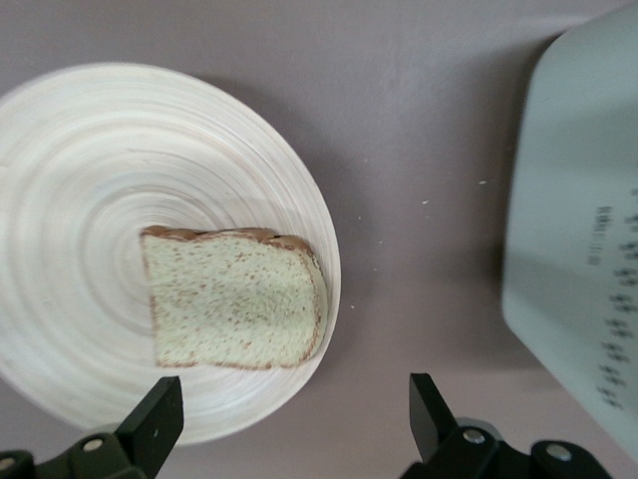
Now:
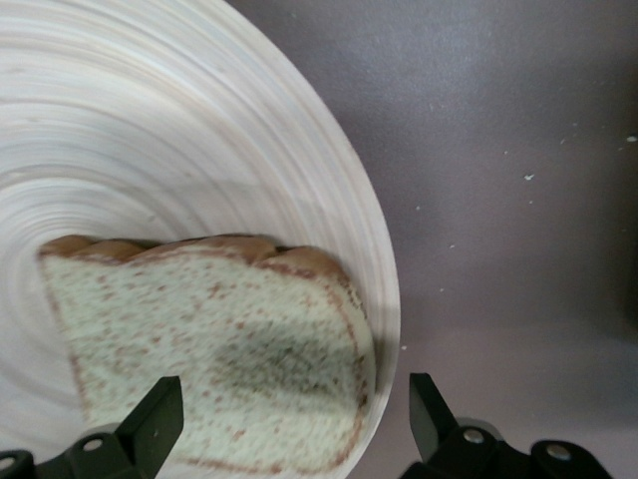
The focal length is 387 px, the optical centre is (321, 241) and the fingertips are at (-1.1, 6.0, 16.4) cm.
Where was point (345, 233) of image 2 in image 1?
[311, 228]
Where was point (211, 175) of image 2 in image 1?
[240, 193]
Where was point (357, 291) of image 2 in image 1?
[317, 260]
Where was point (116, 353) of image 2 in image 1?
[178, 294]
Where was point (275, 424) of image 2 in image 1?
[269, 337]
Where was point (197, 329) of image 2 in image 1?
[228, 279]
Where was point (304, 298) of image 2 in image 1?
[288, 261]
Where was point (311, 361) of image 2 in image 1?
[290, 297]
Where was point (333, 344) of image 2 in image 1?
[302, 287]
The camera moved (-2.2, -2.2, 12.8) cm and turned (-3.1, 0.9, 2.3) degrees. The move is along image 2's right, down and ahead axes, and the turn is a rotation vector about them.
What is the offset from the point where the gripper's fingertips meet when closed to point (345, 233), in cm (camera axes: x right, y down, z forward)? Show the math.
Same point in image 1: (311, 228)
Lens distortion: small
Without the rotation = (311, 228) rotated by (3.1, -0.9, -2.3) degrees = (304, 208)
Shift in x = 304 - 345 = -41 px
Pixels from centre = 304 - 321 = -17 px
Depth = (focal length * move right - pixels from centre * move ahead) / shift = (387 * (-2.2) - (-17) * 12.8) / (-41) = (-851.4 - (-217.6)) / (-41) = -633.8 / (-41) = 15.5 cm
Right of the camera = (x - centre x) * depth / focal length = (345 - 321) * 15.5 / 387 = 1.0 cm
Down from the camera = (y - centre y) * depth / focal length = (233 - 241) * 15.5 / 387 = -0.3 cm
Offset = (right, down, depth) - fingertips = (1.0, -0.3, 15.5) - (-1.1, 6.0, 16.4) = (2.1, -6.3, -0.9) cm
Would closing now pinch that exact spot? no
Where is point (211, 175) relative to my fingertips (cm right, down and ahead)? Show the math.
Same point in image 1: (240, 193)
Lens distortion: small, but there's too little parallax to triangulate reliably
Estimated depth ≈ 16.3 cm
Right of the camera = (x - centre x) * depth / focal length = (211 - 321) * 16.3 / 387 = -4.6 cm
Down from the camera = (y - centre y) * depth / focal length = (175 - 241) * 16.3 / 387 = -2.8 cm
Offset = (right, down, depth) - fingertips = (-4.6, -2.8, 16.3) - (-1.1, 6.0, 16.4) = (-3.5, -8.8, -0.1) cm
Would closing now pinch that exact spot? no
